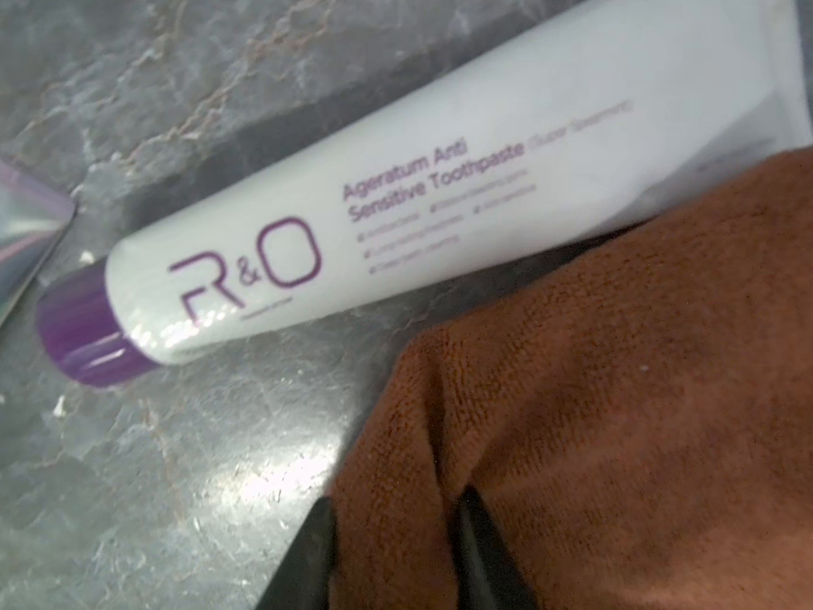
Question: Someone directly behind the camera, looking where it looks, wants to face the tube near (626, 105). Should they turn right or left?
A: right
B: left
Answer: A

Question: Splitting the image down the middle, would the right piece hold less or more of the brown cloth near (696, 414) than the left piece?
A: less
B: more
Answer: B

Question: Would nudging the tube a little to the right in the camera's view make the gap between the tube and the gripper larger or smaller?
A: smaller
B: larger
Answer: B

